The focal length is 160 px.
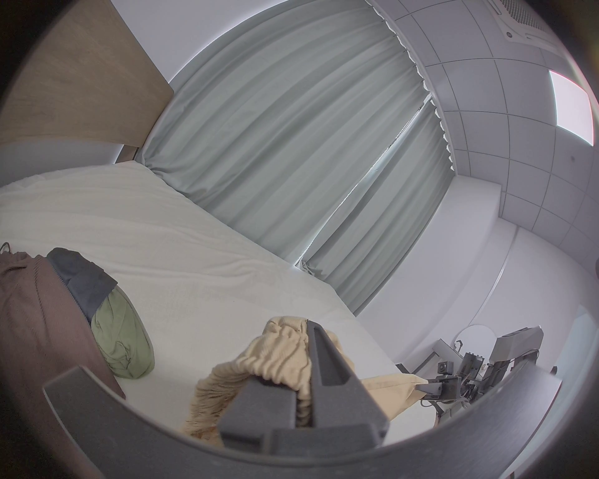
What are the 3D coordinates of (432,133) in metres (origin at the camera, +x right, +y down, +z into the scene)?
(1.594, -1.285, 1.364)

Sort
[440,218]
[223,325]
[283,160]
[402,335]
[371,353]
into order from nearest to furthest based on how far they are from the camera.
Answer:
[223,325] < [371,353] < [283,160] < [402,335] < [440,218]

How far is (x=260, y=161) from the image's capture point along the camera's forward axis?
100.2 cm

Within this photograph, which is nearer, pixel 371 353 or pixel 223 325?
pixel 223 325

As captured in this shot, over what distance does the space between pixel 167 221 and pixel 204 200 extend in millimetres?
486

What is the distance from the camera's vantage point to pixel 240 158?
0.931 metres

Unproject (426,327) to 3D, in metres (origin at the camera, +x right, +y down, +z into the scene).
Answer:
(1.605, 1.101, 1.548)

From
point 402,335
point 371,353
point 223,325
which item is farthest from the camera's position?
point 402,335

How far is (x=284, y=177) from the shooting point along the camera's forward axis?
1086 millimetres

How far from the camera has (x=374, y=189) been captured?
1377mm

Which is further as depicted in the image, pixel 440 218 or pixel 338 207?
pixel 440 218

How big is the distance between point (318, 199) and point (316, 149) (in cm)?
38.0

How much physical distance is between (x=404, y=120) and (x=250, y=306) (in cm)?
197.4

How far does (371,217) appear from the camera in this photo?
146.9 centimetres

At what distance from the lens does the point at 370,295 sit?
6.758 feet

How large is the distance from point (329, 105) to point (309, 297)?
1331 millimetres

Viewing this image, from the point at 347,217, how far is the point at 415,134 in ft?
4.036

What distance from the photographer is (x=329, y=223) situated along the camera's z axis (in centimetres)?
138.3

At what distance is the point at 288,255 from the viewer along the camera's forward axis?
1.367 meters

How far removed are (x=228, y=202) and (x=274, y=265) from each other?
0.526m

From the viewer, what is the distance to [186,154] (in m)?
0.788

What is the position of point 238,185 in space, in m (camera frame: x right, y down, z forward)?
(-0.405, -0.366, 1.010)

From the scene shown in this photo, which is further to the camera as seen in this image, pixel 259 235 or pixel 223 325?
pixel 259 235
